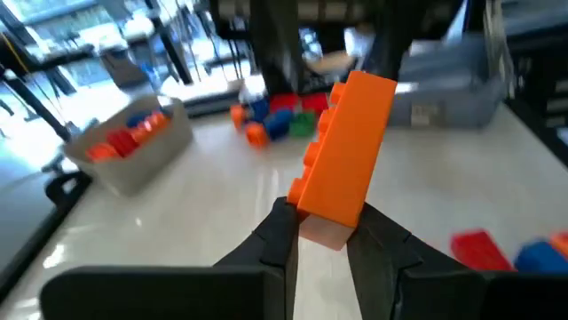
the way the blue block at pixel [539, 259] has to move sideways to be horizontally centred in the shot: left.
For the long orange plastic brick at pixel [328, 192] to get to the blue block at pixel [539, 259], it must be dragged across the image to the right.
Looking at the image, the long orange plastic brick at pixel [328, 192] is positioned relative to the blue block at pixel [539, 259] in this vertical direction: up.
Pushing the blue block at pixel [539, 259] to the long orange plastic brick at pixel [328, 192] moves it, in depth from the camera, closer
